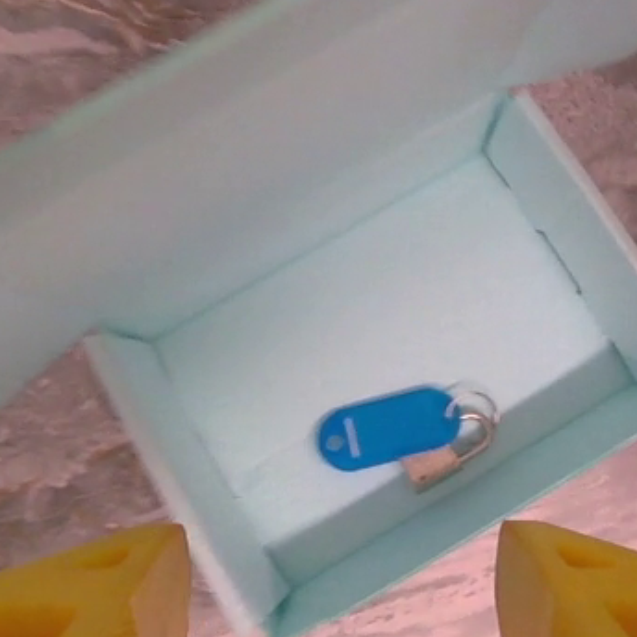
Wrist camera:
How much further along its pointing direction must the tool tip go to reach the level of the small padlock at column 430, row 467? Estimated 123 mm.
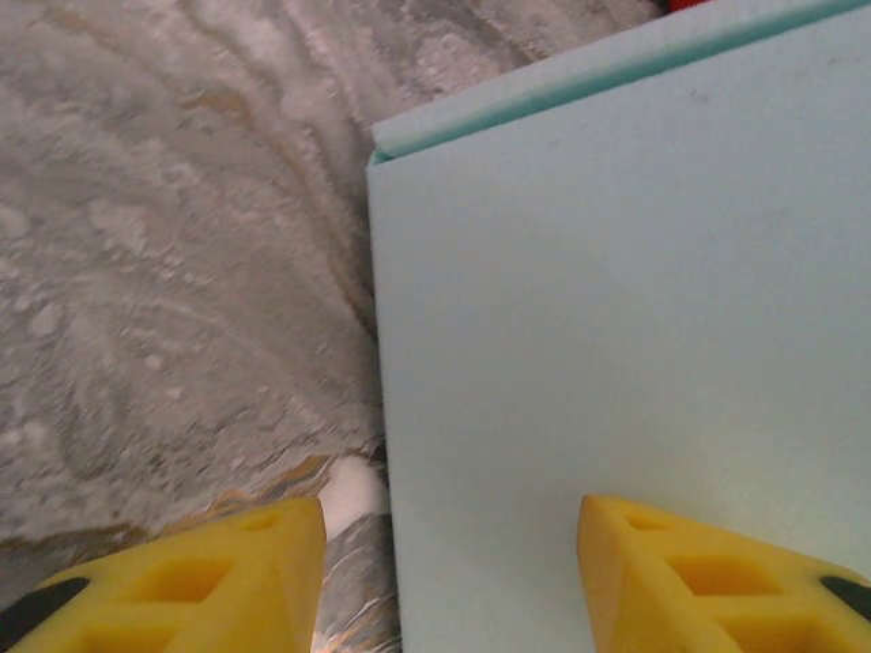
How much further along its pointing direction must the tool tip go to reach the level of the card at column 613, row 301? Estimated 17 mm.
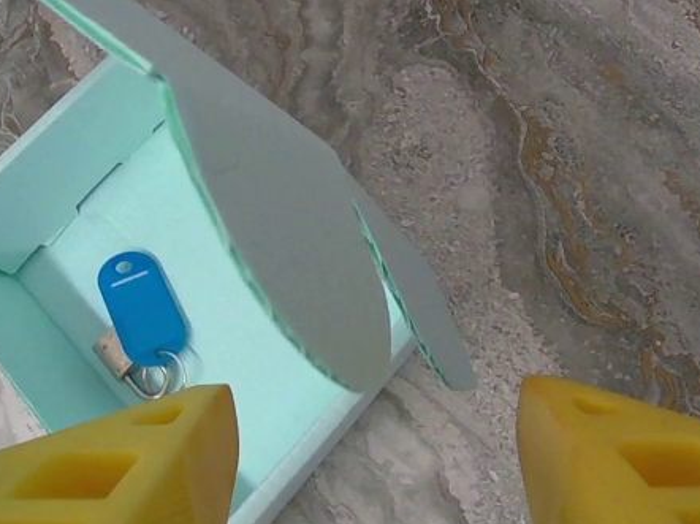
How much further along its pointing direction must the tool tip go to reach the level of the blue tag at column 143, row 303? Estimated 119 mm.
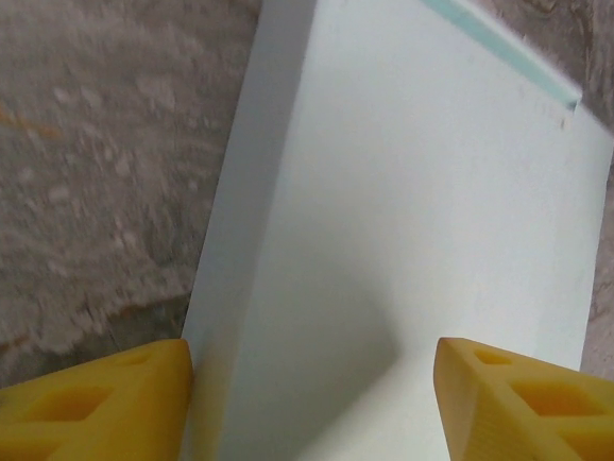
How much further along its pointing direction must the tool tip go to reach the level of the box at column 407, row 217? Estimated 20 mm.
